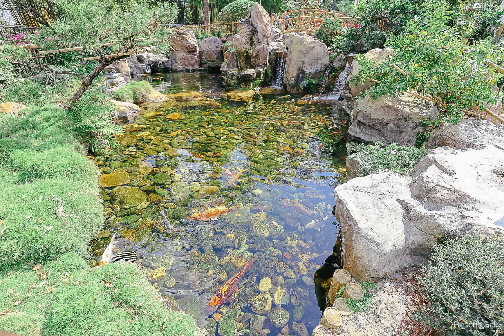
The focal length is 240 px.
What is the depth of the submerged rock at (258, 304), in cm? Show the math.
Endpoints: (247, 303), (271, 303)
True size ≈ 28.6 cm
Size in pixels = 271 - 247 = 24 px
Distance from the camera = focal length · true size / size in pixels = 240 · 28.6 / 24 = 286.0 cm
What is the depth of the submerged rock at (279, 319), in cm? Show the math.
Endpoints: (267, 317), (289, 317)
True size ≈ 25.5 cm
Size in pixels = 289 - 267 = 22 px
Distance from the camera = focal length · true size / size in pixels = 240 · 25.5 / 22 = 278.2 cm
